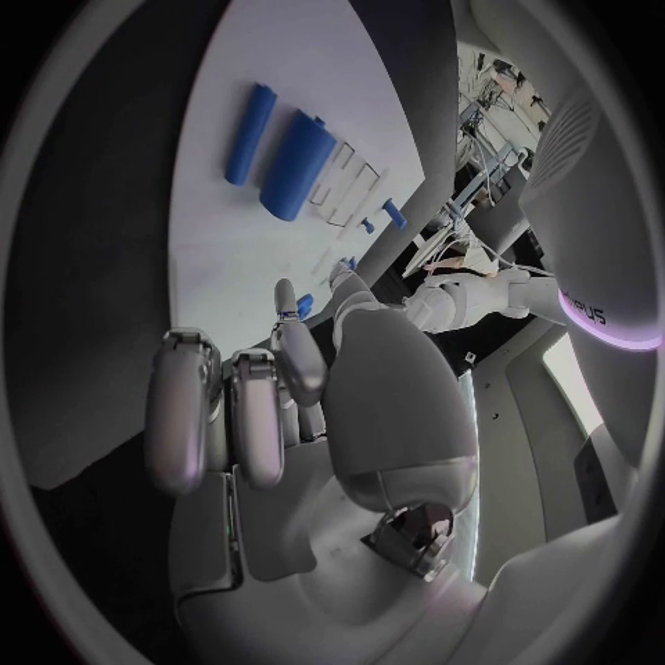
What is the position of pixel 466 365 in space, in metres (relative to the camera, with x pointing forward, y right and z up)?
(2.575, 2.294, -0.447)

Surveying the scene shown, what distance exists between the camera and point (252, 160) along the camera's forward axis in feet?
0.334

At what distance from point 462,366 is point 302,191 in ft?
11.230

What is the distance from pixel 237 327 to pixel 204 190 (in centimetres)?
19.8

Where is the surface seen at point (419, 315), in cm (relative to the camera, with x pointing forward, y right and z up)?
(38.8, 20.5, 2.9)

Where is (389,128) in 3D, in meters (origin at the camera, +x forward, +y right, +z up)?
(0.153, 0.069, 0.179)

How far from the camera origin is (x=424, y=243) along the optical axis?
141.9 centimetres

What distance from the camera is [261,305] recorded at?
272 millimetres

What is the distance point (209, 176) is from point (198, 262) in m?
0.064

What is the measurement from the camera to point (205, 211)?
106 mm

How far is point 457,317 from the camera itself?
1.255ft

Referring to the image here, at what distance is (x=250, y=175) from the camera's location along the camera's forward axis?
0.110 meters

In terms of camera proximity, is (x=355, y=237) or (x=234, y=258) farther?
(x=355, y=237)

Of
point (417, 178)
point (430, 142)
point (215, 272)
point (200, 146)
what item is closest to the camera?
point (200, 146)

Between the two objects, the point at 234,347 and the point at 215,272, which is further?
the point at 234,347

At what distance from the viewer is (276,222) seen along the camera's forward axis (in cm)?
16.8

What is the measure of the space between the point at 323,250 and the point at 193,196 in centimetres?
20.5

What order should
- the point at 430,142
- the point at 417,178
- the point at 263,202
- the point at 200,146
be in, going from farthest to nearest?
the point at 417,178, the point at 430,142, the point at 263,202, the point at 200,146

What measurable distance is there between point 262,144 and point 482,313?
0.539m

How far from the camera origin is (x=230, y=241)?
144mm

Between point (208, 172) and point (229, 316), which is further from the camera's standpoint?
point (229, 316)

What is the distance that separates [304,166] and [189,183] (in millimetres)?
74

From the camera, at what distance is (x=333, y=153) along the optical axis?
0.132 meters
